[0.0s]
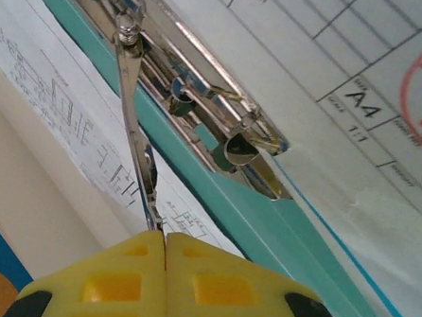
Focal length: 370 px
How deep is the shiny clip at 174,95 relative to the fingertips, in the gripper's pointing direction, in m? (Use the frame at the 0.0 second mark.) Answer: 0.040
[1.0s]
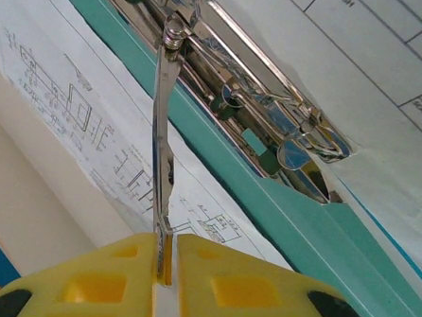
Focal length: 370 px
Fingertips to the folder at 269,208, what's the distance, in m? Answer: 0.058
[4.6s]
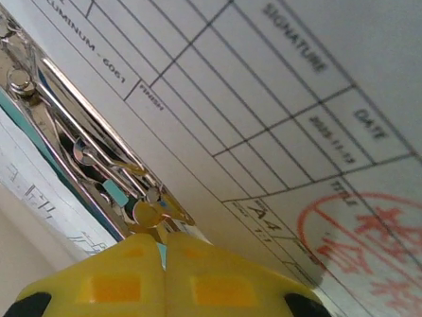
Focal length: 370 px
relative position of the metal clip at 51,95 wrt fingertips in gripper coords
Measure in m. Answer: left by 0.031, up by 0.033 and forward by 0.023
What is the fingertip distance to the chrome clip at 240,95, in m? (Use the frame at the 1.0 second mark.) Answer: 0.050
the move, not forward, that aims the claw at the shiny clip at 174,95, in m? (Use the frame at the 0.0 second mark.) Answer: right by 0.002 and up by 0.026
